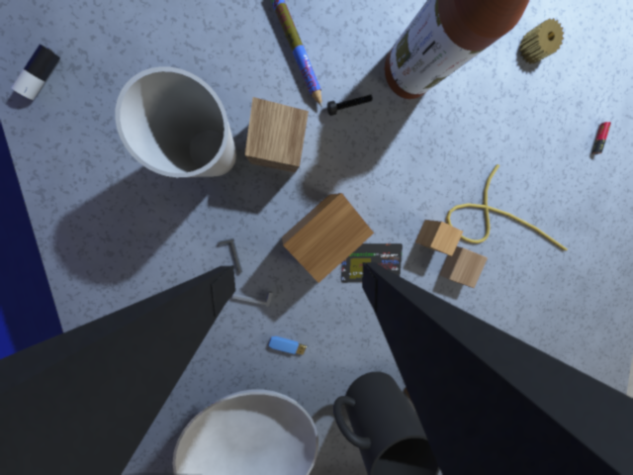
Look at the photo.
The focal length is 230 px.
What margin of depth does the bolt at (346, 104) have over the cup at (174, 124)?
1: 3cm
2: 5cm
Answer: 2: 5cm
What depth does the camera see the plug at (287, 345) at?
1: 221cm
2: 60cm
3: 115cm
4: 31cm
Answer: 4: 31cm
Camera-to-card at (371, 253) range?
1: 32cm
2: 17cm
Answer: 1: 32cm
Tell me the distance between the camera and the block at (326, 236).
1: 48cm
2: 24cm
3: 94cm
4: 184cm
Answer: 2: 24cm
Please tell me the depth of the hex key at (233, 251) as seen from the camera.
1: 28cm
2: 14cm
Answer: 1: 28cm
How far off is pixel (550, 180) from whoever took this picture?
1: 11cm
2: 35cm
3: 20cm
4: 6cm
Answer: 2: 35cm
how far away is pixel (136, 84) from the camera in this shot
1: 16cm
2: 34cm
Answer: 1: 16cm
Judging from the image, how far is the bolt at (346, 104) from the hex key at (233, 251)?
1: 43cm
2: 22cm
Answer: 2: 22cm
